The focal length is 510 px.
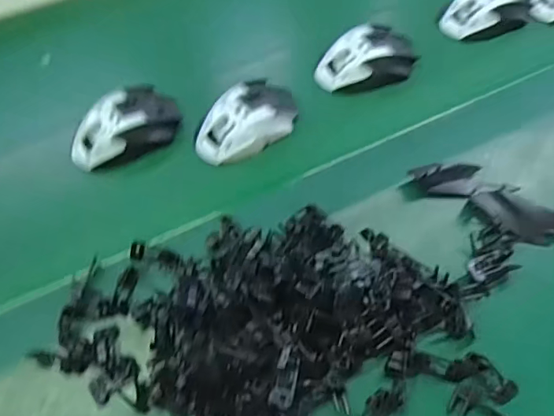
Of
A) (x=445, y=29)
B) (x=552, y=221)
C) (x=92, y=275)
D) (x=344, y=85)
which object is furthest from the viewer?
(x=445, y=29)

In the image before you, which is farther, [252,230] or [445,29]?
[445,29]

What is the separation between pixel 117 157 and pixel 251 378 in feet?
0.84

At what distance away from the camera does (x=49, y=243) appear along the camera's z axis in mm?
741

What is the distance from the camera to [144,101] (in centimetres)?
51.4

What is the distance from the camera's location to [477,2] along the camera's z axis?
2.000ft

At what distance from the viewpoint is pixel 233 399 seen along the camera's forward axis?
1.226 feet

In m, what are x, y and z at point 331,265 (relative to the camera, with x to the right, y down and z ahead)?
(0.046, 0.049, 0.440)

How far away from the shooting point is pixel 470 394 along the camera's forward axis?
1.295 ft

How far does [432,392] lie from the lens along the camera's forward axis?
15.76 inches

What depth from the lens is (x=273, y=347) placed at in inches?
15.40

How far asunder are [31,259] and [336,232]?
0.45 meters

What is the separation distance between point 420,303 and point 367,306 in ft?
0.20

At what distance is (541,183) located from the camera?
506mm

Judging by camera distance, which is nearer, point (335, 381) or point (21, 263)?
point (335, 381)

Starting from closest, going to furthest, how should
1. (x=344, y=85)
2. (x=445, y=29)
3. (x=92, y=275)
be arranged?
(x=92, y=275)
(x=344, y=85)
(x=445, y=29)

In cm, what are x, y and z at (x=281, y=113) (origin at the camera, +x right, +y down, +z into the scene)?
(0.4, -9.6, 52.2)

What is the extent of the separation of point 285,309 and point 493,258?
18.6cm

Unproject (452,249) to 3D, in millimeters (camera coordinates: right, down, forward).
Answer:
(161, 38, 478)

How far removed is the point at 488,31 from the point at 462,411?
442 millimetres

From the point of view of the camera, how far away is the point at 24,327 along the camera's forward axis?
1.533 feet

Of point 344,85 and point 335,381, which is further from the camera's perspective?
point 344,85

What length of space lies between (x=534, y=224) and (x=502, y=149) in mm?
86
